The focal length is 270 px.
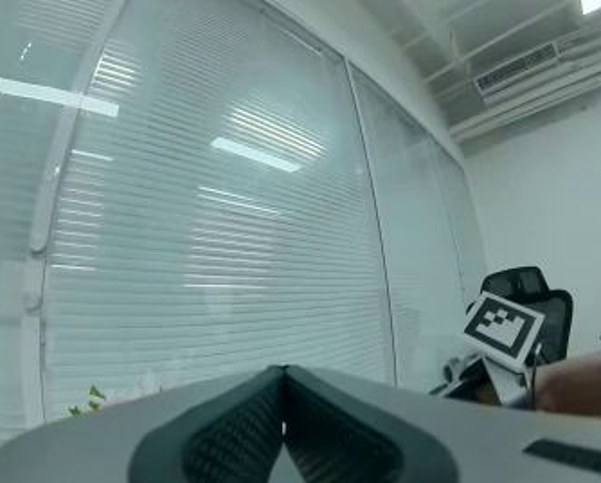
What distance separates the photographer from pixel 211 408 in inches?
2.68

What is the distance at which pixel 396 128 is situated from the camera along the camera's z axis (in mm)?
1527

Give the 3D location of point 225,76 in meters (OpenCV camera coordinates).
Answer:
(-0.225, -0.509, 0.735)

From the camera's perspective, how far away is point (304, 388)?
87 millimetres

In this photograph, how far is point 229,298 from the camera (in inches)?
23.87

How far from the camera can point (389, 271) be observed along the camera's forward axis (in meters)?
1.08

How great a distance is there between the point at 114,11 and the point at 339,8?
1.58 metres

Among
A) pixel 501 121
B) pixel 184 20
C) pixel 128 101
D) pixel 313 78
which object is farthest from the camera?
pixel 501 121

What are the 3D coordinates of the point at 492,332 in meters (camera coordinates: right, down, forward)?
(0.170, 0.081, 0.211)

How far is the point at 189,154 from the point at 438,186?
1.74 meters

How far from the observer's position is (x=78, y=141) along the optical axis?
16.96 inches

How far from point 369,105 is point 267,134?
2.743 ft

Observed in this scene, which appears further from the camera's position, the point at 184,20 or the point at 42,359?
the point at 184,20

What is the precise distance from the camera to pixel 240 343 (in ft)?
1.96

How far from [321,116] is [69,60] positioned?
0.86 m

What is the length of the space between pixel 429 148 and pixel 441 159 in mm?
267

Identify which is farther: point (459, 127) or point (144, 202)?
point (459, 127)

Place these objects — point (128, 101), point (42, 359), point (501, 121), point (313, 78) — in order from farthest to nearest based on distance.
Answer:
point (501, 121), point (313, 78), point (128, 101), point (42, 359)

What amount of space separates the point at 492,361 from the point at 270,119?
2.743ft

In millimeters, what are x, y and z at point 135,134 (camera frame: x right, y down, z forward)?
(-370, -242, 523)

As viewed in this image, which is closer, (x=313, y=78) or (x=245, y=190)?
(x=245, y=190)

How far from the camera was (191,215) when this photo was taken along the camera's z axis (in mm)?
585

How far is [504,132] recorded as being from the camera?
97.46 inches
